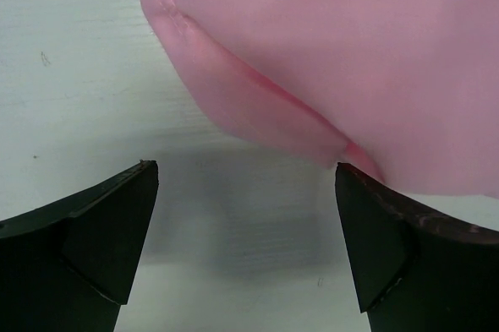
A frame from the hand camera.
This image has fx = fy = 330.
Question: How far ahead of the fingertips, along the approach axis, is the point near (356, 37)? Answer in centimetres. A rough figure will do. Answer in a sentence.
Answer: To be level with the point near (356, 37), the gripper must still advance 4 centimeters.

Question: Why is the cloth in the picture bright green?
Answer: The cloth isn't green; it's pink.

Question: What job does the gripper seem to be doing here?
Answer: Handling a piece of cloth, perhaps to fold it

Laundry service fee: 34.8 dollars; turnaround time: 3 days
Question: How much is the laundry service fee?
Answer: The laundry service fee is 34.8 dollars.

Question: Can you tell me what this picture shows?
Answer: A piece of pink fabric with a folded edge lies on a pale, lightly marked surface, with two dark gripper fingers reaching in from the bottom corners.

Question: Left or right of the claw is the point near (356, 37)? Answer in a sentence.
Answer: The lateral correction needed for the point near (356, 37) is to the right.

